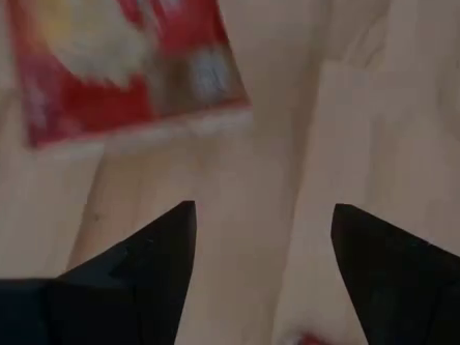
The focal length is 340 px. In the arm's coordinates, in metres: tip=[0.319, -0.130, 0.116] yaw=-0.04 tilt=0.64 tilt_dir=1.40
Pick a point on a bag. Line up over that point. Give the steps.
Bag: at (123, 49)
Going straight down, the gripper lands at: (236, 241)
Gap right in the image ≈ -0.080 m
Gap up in the image ≈ 0.127 m
Image right, in the arm's axes = (cos(yaw), sin(yaw)) = (cos(-0.04), sin(-0.04)) = (0.999, -0.040)
Image up, in the arm's axes = (-sin(yaw), cos(yaw)) = (0.040, 0.999)
Move = gap right × image right + gap up × image up = -0.080 × (0.999, -0.040) + 0.127 × (0.040, 0.999) = (-0.075, 0.130) m
Target = tip + move = (0.319, -0.130) + (-0.075, 0.130) = (0.244, 0.000) m
Length of the move = √((-0.075)² + 0.130²) = 0.150 m
Lined up already (within 0.02 m)? 0.150 ≥ 0.02, so no
